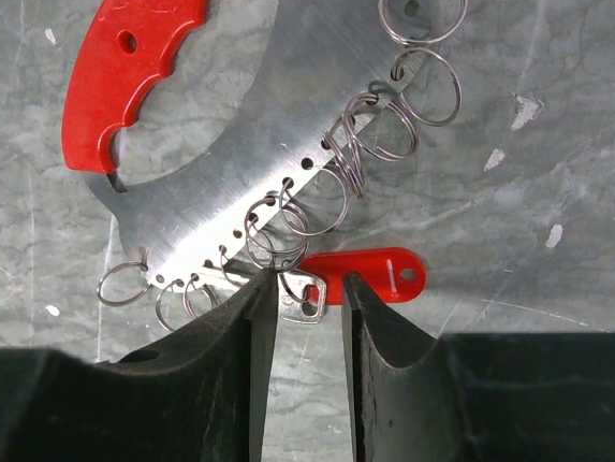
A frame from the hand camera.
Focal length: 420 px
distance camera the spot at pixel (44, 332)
It's roughly 22.6 cm from the lens.
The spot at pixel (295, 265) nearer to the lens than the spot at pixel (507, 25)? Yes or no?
No
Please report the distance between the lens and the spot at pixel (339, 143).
Its depth is about 13.9 cm.
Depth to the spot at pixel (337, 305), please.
It's about 16.4 cm away.
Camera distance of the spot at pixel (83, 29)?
15.0 cm.
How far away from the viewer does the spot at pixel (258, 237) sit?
I'd say 16.3 cm.
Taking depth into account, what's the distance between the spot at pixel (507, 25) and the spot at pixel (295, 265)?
About 10.4 cm, straight-line.
